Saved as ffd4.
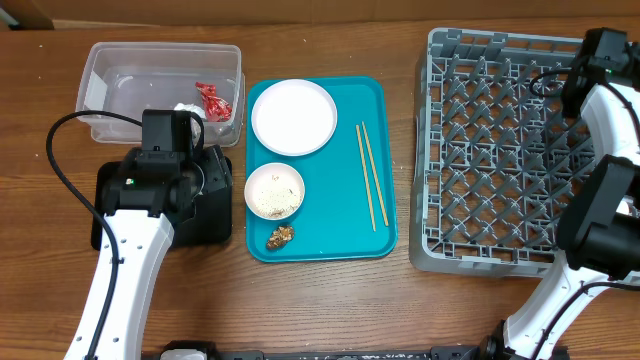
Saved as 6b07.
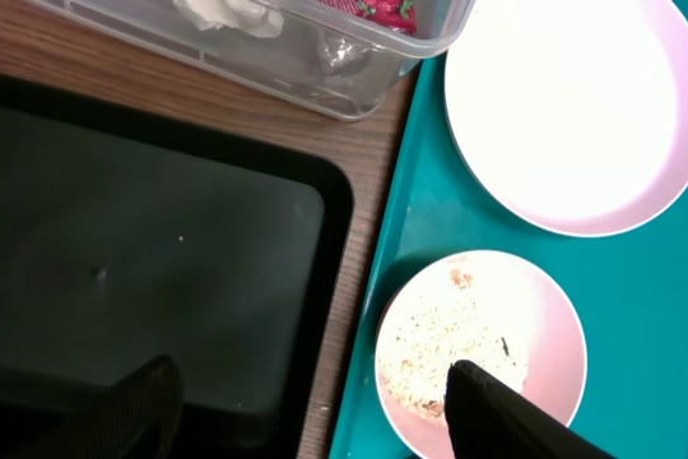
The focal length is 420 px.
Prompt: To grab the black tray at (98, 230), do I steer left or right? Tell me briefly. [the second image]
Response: Left for the black tray at (98, 230).

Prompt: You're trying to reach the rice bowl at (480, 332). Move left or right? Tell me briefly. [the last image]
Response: Right!

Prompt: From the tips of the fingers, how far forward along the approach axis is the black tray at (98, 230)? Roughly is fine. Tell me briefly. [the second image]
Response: Roughly 15 cm.

